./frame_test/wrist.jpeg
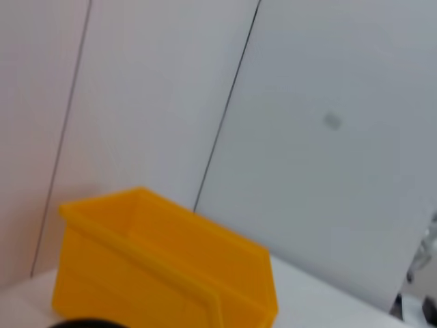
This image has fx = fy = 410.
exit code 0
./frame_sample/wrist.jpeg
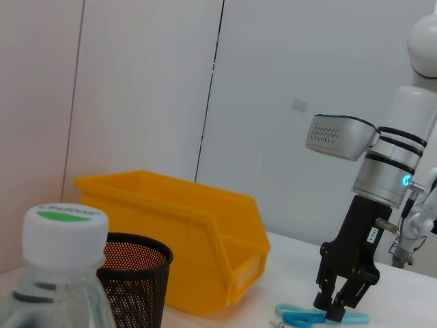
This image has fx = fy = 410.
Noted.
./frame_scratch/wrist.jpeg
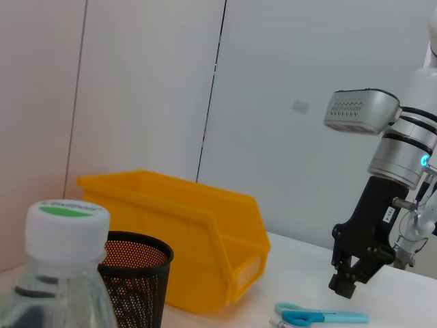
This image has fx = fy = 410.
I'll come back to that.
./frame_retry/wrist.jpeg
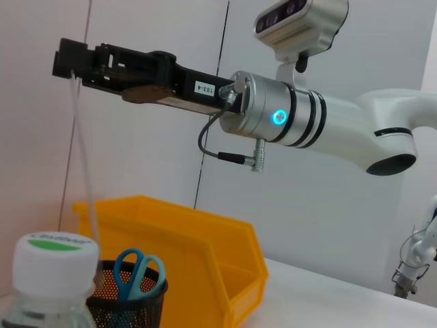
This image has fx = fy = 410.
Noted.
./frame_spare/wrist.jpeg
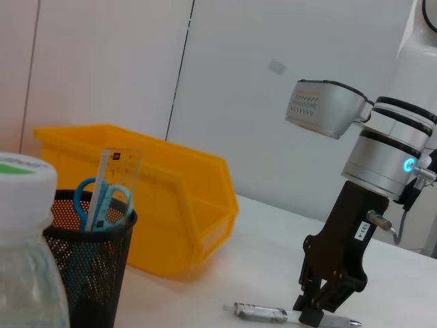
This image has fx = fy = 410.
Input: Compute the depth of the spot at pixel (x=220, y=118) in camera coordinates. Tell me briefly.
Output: I'd say 33.8 inches.
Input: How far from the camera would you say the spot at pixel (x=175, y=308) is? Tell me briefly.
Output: The depth is 15.7 inches.
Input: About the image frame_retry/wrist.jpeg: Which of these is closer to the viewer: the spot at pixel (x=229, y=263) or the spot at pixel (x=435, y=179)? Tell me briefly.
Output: Should be the spot at pixel (x=229, y=263).
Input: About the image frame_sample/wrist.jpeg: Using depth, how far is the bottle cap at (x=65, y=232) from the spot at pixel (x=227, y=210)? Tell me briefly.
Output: Somewhere around 16.3 inches.
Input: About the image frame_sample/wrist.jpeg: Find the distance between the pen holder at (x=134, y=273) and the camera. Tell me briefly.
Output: The camera is 11.9 inches from the pen holder at (x=134, y=273).
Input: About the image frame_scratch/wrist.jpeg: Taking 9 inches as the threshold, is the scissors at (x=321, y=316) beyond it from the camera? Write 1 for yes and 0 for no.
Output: 1
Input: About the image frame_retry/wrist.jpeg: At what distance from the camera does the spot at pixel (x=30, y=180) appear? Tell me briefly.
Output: Maybe 19.7 inches.
